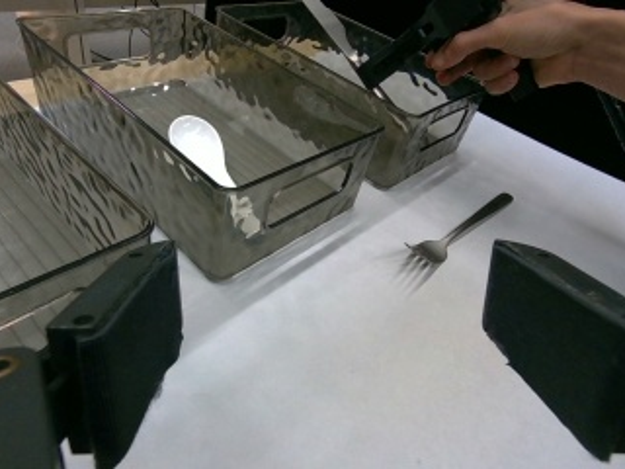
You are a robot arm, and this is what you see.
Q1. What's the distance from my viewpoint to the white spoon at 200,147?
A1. Around 34.5 cm.

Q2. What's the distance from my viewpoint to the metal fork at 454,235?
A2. Around 36.2 cm.

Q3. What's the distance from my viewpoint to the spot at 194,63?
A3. Around 43.6 cm.

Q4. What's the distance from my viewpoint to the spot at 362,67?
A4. Around 39.8 cm.

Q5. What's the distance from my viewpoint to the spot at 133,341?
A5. Around 7.3 cm.

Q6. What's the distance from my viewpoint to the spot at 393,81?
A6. Around 50.3 cm.

